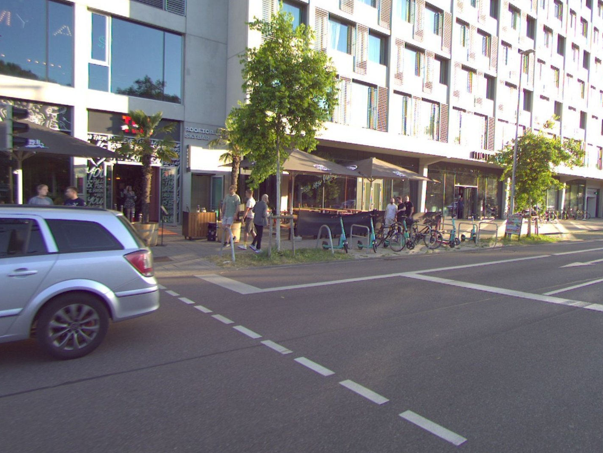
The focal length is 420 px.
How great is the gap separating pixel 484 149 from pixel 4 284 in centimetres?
2958

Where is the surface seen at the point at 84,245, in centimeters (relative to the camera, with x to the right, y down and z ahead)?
(-223, 18, 447)

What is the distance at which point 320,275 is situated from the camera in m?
9.41

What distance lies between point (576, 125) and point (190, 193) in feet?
121

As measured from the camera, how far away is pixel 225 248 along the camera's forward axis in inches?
512

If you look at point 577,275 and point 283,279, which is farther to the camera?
point 577,275

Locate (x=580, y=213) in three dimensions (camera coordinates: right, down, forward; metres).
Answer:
(27.94, -1.26, 41.13)

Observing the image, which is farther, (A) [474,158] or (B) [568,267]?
(A) [474,158]

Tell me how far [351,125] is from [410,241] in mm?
7854

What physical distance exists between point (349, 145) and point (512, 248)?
1096 cm

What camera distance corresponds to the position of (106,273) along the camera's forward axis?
4476 mm

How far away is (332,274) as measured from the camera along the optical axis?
9523 mm

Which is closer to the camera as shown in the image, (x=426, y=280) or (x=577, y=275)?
(x=426, y=280)

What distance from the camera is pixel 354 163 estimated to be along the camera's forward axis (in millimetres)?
20954

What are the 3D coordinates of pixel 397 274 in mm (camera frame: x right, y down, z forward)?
(2226, 1049, 9677)

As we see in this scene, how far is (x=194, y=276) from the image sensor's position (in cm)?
914

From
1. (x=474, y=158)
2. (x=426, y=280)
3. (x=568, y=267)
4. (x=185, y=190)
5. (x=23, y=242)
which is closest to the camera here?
(x=23, y=242)

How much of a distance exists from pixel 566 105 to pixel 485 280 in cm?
3586

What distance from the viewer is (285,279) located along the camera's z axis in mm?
8900

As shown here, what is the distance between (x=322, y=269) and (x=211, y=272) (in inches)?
102

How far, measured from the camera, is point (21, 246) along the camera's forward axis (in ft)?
13.7

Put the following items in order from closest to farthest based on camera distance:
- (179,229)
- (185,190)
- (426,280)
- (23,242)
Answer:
(23,242), (426,280), (179,229), (185,190)

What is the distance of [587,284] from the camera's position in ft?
27.6
